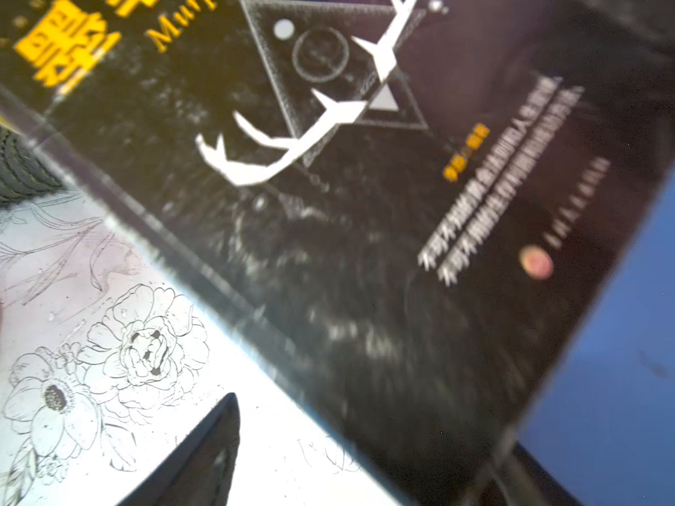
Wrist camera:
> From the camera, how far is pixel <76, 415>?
Pixel <76, 415> sits 247 millimetres from the camera.
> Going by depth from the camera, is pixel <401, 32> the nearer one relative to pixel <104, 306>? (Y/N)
Y
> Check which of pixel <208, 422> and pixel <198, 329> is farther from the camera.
From the camera's viewpoint, the farther of pixel <208, 422> and pixel <198, 329> is pixel <198, 329>.
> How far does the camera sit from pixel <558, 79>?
The scene depth at pixel <558, 79> is 78 millimetres.
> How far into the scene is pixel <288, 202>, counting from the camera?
Pixel <288, 202> lies at roughly 76 millimetres from the camera.
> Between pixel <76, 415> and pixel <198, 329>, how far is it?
The straight-line distance between pixel <198, 329> and pixel <76, 415> is 116 millimetres.
